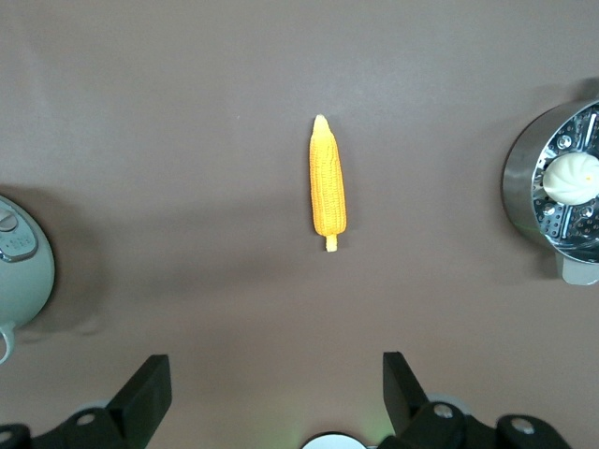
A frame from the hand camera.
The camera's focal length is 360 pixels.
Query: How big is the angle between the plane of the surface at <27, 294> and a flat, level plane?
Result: 89 deg
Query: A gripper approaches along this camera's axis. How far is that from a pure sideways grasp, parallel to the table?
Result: 78 deg
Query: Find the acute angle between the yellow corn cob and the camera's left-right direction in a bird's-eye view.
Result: 83 deg
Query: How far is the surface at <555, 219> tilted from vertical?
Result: 89 deg
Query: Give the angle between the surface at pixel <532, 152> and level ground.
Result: 83 deg
